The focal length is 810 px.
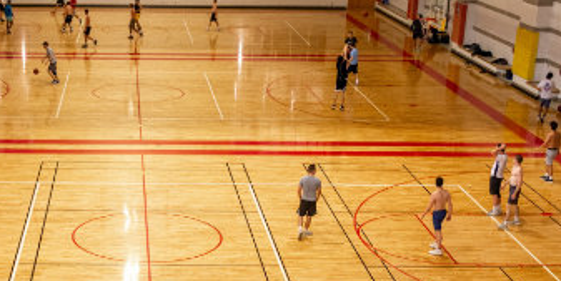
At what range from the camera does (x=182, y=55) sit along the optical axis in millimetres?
31077

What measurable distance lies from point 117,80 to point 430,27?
50.7 ft

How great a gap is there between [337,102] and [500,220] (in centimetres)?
880

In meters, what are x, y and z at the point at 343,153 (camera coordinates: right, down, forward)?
(1.53, 0.33, 21.01)

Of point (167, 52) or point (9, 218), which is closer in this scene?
point (9, 218)

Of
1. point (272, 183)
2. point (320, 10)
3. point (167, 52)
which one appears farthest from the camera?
point (320, 10)

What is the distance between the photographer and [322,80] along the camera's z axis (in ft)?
93.2

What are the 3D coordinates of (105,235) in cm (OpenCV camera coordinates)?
(-337, 184, 1533)

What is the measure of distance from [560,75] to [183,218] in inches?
615

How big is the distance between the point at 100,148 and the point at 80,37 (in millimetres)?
14695

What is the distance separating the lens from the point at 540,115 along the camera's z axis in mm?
25134

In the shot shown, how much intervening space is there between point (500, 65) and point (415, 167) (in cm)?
1122

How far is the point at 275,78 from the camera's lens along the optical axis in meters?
28.2

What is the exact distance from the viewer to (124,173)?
1860 cm

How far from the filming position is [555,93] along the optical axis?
2669 centimetres

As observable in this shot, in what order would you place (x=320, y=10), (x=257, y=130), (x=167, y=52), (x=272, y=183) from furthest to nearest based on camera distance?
(x=320, y=10)
(x=167, y=52)
(x=257, y=130)
(x=272, y=183)

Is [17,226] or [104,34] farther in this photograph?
[104,34]

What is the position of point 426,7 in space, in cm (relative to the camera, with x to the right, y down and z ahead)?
(643, -601, 3807)

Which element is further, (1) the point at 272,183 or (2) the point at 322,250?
(1) the point at 272,183

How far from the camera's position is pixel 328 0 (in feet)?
141

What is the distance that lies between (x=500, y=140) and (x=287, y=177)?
682cm

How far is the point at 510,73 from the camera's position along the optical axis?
29.6 m

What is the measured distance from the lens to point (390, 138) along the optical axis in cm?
2241
